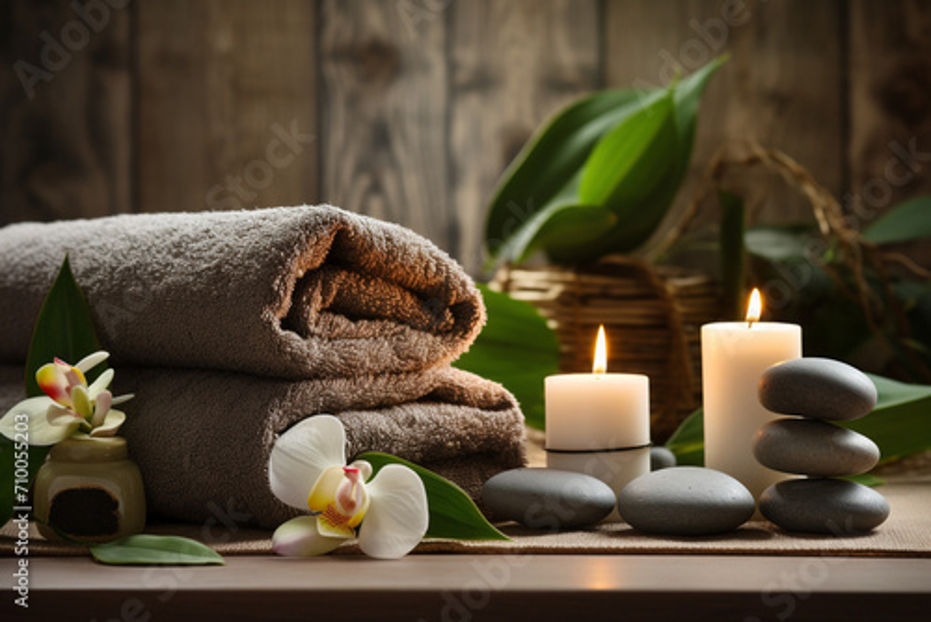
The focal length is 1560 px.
- What's the grasp width for the small ceramic jar? No need to be exact.
- 6 cm
- How wide is the stacked gray stone at column 818, row 447, for grasping purposes? No need to be exact.
- 7 cm
- What is the length of the stacked gray stone at column 818, row 447 at its widest or tallest, whichever is longer? No need to be exact.
- 11 cm
- Figure out the length of the tall white candle at column 742, row 392. No need to be exact.
- 12 cm
- Camera-to-tall white candle at column 742, row 392 range? No need to be exact.
- 100 cm
